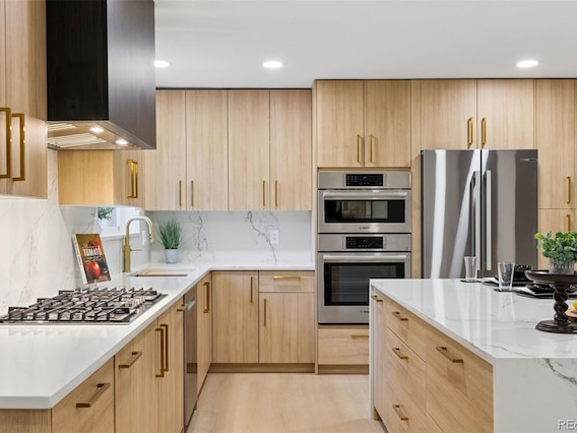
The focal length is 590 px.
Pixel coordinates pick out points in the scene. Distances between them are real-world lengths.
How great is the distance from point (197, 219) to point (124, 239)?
106 cm

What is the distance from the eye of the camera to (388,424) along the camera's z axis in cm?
328

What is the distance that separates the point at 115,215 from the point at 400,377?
8.56 feet

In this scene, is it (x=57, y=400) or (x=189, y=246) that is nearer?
(x=57, y=400)

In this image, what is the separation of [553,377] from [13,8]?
199 cm

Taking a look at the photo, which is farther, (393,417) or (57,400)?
(393,417)

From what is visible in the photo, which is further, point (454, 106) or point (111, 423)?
point (454, 106)

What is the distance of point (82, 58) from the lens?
226 cm

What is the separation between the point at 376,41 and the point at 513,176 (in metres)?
1.72

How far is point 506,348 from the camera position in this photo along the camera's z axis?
5.79 ft

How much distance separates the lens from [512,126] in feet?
15.7

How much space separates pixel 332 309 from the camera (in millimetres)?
4838

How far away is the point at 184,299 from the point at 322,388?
161 centimetres

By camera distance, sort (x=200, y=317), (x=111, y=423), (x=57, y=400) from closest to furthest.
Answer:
(x=57, y=400) → (x=111, y=423) → (x=200, y=317)

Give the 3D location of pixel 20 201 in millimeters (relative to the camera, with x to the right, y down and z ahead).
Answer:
(-1265, -70, 2835)

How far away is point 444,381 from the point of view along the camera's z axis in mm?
2209

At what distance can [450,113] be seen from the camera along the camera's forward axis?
189 inches

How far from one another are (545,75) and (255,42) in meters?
2.44

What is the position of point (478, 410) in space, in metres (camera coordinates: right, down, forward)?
(0.58, 0.59, 1.81)

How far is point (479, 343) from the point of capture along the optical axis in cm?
183

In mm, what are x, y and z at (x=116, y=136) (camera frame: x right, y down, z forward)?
(-766, -355, 2662)

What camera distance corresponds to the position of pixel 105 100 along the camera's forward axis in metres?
2.27

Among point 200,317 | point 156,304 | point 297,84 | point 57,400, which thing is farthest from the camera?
point 297,84
